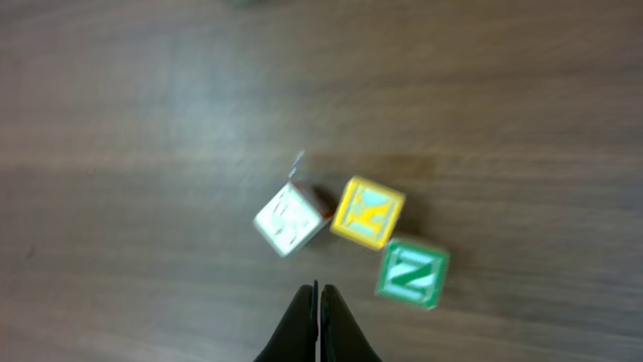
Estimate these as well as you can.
<question>After rotating the picture half a turn, is the white cube at column 293, row 216 on the left or right of the green-faced cube at column 416, row 262?</question>
<answer>right</answer>
<question>If I want a cropped picture showing the white cube at column 293, row 216 without the green-faced cube at column 416, row 262, should I cut from the left or right side?</question>
<answer>right</answer>
